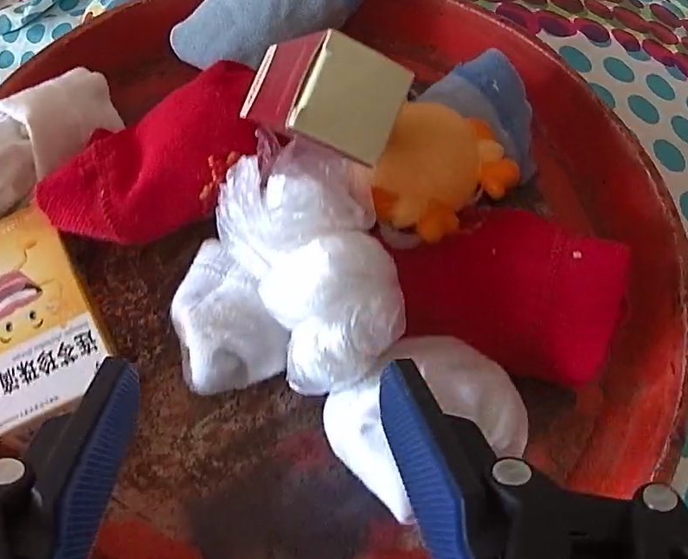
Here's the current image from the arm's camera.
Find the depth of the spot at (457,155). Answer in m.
From the lens, the spot at (457,155) is about 0.174 meters away.

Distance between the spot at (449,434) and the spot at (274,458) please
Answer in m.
A string stretched from the spot at (449,434) to the spot at (274,458) would measure 0.105 meters.

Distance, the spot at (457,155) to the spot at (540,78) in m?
The straight-line distance between the spot at (457,155) and the spot at (540,78) is 0.115 meters.

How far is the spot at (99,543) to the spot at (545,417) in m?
The Euclidean distance from the spot at (99,543) to the spot at (545,417) measures 0.172 meters.

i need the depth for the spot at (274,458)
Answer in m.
Along the camera's viewing axis, the spot at (274,458) is 0.181 meters out.

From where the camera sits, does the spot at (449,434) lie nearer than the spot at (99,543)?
Yes

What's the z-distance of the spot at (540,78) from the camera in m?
In camera coordinates, the spot at (540,78) has a depth of 0.248 meters.

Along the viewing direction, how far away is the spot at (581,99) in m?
From the lens, the spot at (581,99) is about 0.234 meters away.

